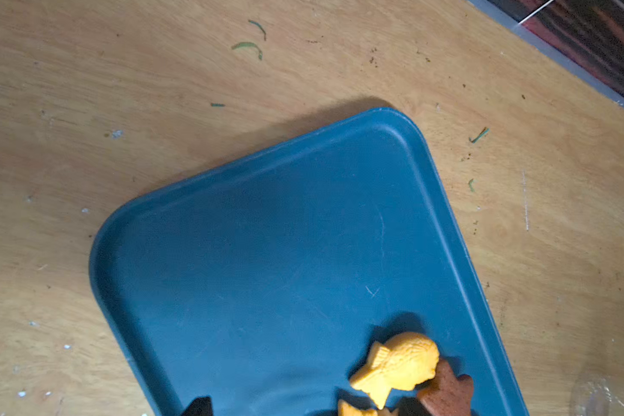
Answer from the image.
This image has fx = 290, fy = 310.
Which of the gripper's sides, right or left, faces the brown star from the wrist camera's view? right
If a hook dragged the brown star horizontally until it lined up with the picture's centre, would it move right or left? left
